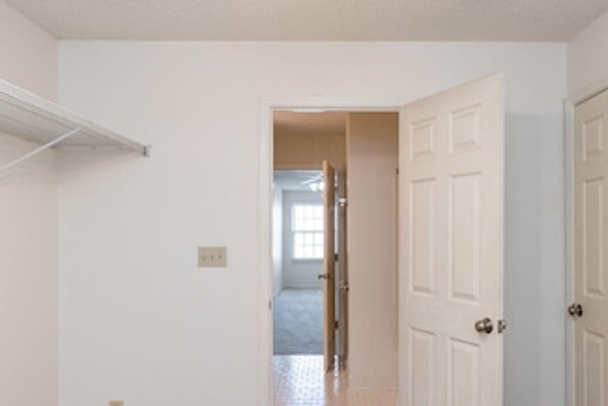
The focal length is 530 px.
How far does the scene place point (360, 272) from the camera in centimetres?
459

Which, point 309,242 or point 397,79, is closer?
point 397,79

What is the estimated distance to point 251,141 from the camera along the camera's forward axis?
2.98m

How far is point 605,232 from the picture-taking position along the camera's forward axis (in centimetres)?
244

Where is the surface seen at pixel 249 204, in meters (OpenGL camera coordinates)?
(-0.29, -0.01, -2.96)

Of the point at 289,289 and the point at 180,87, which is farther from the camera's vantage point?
the point at 289,289

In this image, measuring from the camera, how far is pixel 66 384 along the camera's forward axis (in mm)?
2972

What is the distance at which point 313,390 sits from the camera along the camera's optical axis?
439 cm

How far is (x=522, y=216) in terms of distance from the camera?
2872 millimetres

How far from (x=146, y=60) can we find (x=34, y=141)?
2.40 ft

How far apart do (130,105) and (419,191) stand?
5.42ft

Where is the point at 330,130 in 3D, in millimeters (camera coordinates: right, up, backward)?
(303, 785, -5856)

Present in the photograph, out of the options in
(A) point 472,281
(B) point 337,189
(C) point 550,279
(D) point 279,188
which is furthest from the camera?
(D) point 279,188

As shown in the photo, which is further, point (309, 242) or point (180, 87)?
point (309, 242)

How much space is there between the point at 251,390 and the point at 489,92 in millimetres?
1949

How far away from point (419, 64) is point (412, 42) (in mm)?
128

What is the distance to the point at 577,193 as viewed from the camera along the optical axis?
9.00 feet

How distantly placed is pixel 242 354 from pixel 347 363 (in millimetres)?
2167

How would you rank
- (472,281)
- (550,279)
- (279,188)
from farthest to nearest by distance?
(279,188) → (550,279) → (472,281)

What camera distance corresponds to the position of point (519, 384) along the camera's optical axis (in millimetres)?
2813

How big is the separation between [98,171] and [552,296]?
8.46ft

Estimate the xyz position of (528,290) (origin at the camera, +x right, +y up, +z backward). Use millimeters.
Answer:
(1236, -484, -2837)

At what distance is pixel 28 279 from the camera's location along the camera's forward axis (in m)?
2.72
